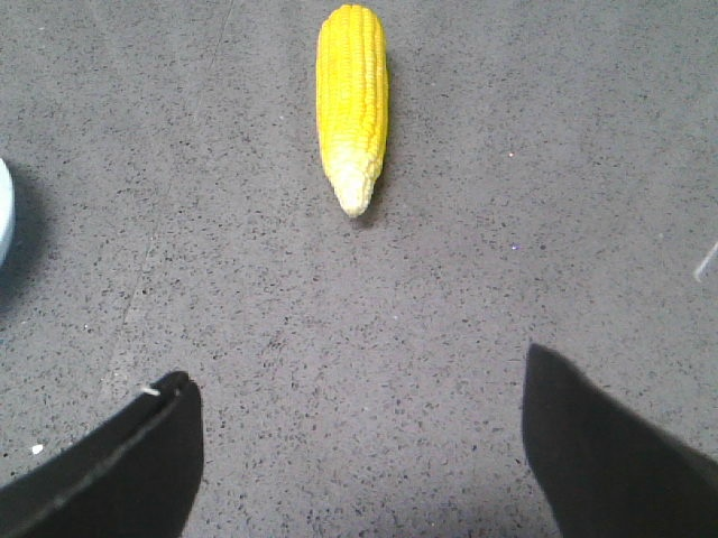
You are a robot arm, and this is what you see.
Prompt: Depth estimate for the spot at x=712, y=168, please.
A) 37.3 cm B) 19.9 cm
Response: A

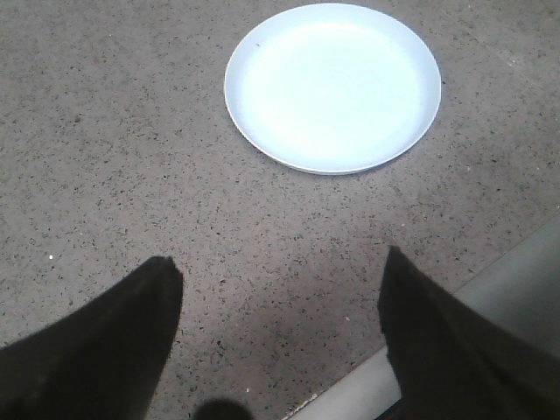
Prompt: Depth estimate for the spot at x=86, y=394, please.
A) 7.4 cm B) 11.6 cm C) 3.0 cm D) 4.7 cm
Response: A

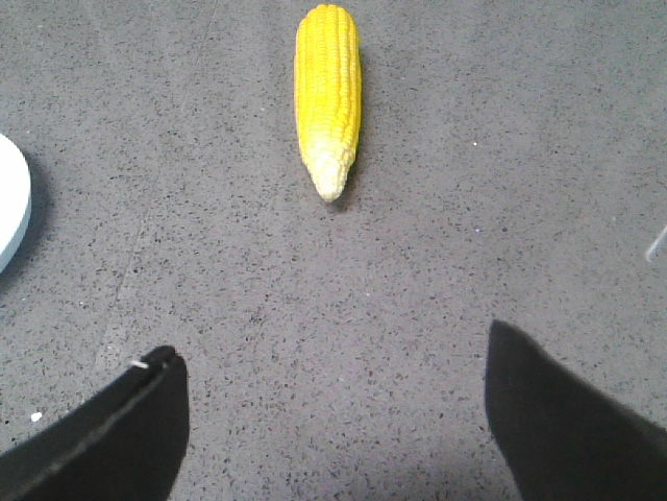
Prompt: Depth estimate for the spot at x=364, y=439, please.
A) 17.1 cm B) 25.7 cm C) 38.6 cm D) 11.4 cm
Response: B

